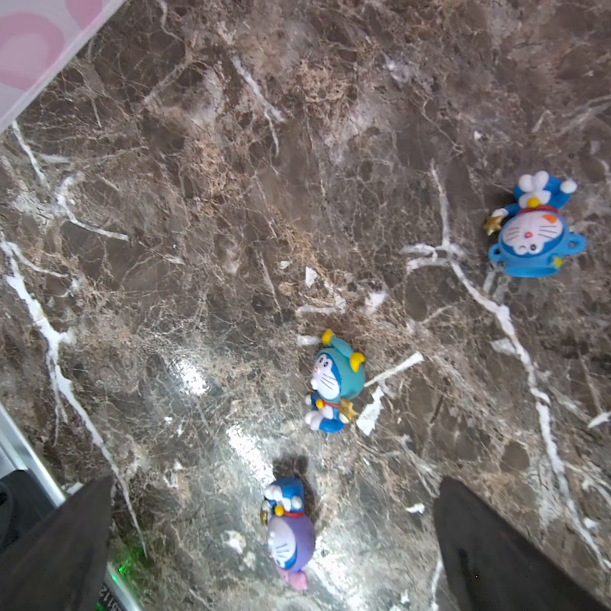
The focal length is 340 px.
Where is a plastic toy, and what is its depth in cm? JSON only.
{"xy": [337, 383], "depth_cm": 17.6}
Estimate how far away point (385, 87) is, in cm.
19.5
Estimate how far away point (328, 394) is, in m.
0.182
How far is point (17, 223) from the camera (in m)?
0.228
